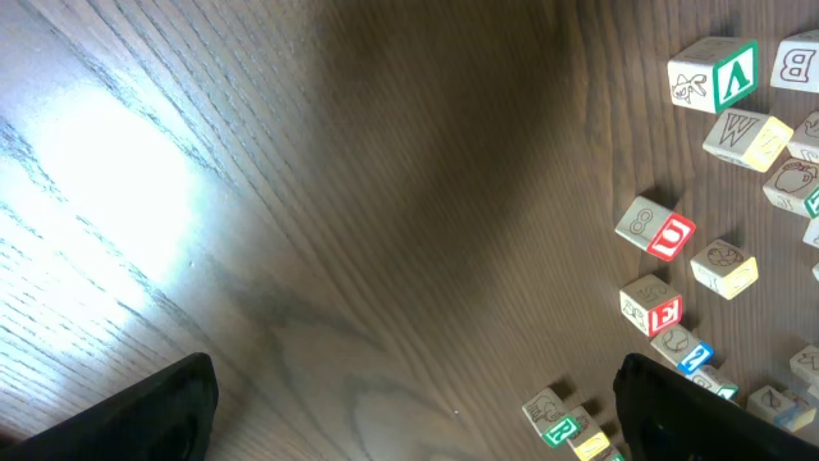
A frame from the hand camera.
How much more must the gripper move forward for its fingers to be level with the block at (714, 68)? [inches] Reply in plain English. It's 6.8 in.
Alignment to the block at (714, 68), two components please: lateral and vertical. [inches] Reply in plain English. Just 6.6 in to the right and 2.1 in up.
